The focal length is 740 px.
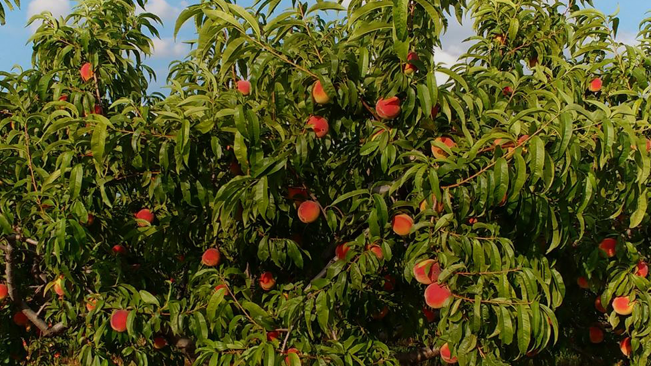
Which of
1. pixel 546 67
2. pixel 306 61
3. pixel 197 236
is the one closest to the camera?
pixel 306 61

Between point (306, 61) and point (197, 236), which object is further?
point (197, 236)

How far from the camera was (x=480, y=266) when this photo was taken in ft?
8.23

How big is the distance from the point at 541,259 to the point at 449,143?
545 millimetres

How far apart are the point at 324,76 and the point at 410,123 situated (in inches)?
15.0

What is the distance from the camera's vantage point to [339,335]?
3256 millimetres

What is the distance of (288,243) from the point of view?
2989 mm

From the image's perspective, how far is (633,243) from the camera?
3.27 m

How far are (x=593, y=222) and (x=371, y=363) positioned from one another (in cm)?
107

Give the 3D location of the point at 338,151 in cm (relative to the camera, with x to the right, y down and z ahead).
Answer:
(6, -14, 347)

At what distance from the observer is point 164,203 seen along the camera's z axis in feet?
10.7

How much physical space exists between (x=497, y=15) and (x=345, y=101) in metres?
2.00

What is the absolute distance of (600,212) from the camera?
3398 millimetres

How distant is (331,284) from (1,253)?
6.31 feet

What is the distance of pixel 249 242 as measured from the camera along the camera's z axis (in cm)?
327

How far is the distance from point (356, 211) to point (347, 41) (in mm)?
751

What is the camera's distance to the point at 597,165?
2.56 m

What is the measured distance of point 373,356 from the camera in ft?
9.54

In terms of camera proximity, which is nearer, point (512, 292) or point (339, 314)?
point (512, 292)

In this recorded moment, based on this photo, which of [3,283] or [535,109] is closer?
[535,109]

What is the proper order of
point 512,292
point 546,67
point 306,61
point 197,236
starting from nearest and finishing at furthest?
1. point 512,292
2. point 306,61
3. point 197,236
4. point 546,67

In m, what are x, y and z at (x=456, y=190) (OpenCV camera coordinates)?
(0.47, 0.03, 2.71)

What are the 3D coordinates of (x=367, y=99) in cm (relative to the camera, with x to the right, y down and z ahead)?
(17, -34, 309)
